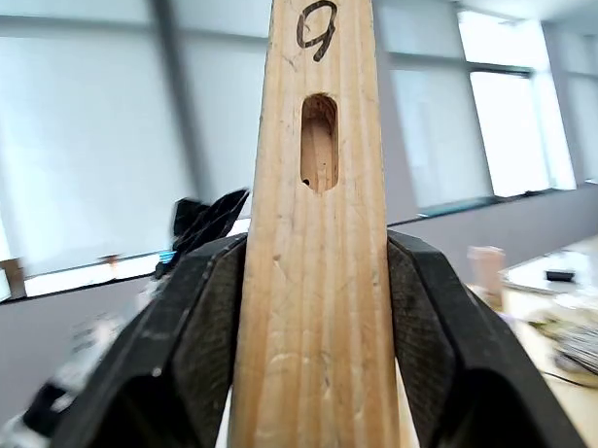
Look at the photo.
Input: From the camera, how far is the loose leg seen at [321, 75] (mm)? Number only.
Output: 100
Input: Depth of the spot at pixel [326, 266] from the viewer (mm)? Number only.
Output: 79
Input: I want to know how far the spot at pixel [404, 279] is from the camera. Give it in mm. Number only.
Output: 70
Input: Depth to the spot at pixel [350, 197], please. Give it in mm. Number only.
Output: 86
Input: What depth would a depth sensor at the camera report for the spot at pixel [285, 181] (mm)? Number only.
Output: 87
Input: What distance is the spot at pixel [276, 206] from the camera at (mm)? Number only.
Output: 85
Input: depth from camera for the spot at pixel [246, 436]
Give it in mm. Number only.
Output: 66
